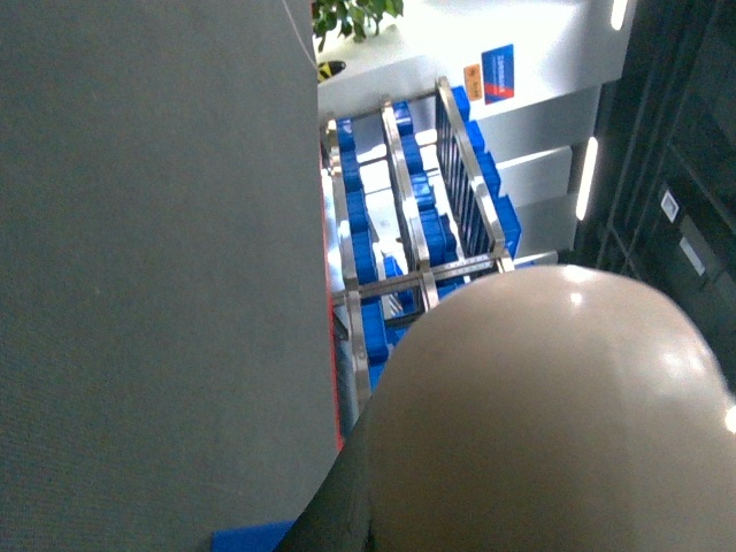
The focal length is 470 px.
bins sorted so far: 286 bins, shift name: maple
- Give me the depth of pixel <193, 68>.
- roughly 20.1 inches
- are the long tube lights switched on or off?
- the tube lights are switched on.
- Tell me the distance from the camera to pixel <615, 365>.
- roughly 2.8 inches
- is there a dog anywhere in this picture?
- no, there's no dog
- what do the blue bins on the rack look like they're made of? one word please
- plastic
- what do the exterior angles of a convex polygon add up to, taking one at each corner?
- they always add up to 360 degrees.
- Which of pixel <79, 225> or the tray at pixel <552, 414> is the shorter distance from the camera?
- the tray at pixel <552, 414>
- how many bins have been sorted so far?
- 286 bins
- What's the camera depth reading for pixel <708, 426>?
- roughly 2.7 inches
